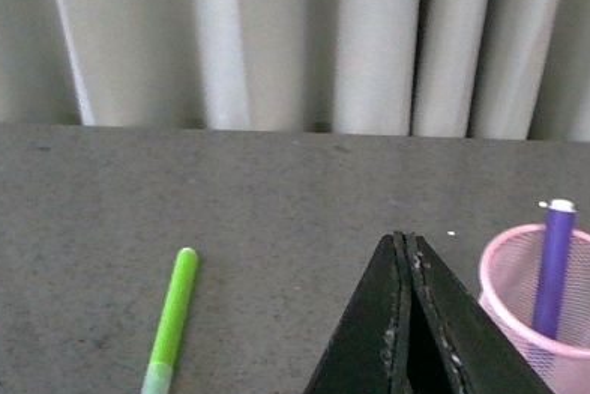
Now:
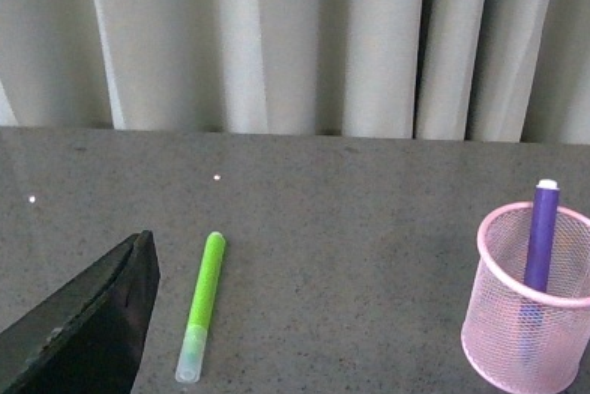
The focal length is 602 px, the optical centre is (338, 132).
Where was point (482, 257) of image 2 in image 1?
[485, 291]
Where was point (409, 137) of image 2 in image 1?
[405, 133]
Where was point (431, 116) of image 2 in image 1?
[430, 110]
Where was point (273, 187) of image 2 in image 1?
[255, 192]
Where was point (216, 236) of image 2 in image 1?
[188, 253]
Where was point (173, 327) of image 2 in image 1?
[134, 361]
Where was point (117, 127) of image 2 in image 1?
[86, 122]
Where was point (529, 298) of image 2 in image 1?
[538, 345]
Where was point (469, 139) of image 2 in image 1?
[470, 135]
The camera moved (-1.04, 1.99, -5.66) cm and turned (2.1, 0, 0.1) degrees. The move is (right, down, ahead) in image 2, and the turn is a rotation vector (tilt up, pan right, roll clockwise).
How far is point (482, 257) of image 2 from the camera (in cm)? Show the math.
In image 1: (485, 291)
Lens distortion: small
With the camera's turn undone = (485, 291) rotated by (-2.1, 0, -0.1) degrees = (487, 315)
Parallax in y = 315 - 257 = 58 px
Pixels from centre = 315 - 132 = 183 px
Depth = (focal length · move down - pixels from centre · move ahead) / parallax = (602 · 1.99 - 183 · (-5.66)) / 58 = (1197.98 - (-1035.78)) / 58 = 2233.76 / 58 = 38.5 cm
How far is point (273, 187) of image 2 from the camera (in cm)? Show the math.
In image 1: (255, 192)
Lens distortion: small
With the camera's turn undone = (255, 192) rotated by (-2.1, 0, -0.1) degrees = (255, 215)
Parallax in y = 215 - 187 = 28 px
Pixels from centre = 215 - 132 = 83 px
Depth = (focal length · move down - pixels from centre · move ahead) / parallax = (602 · 1.99 - 83 · (-5.66)) / 28 = (1197.98 - (-469.78)) / 28 = 1667.76 / 28 = 59.6 cm
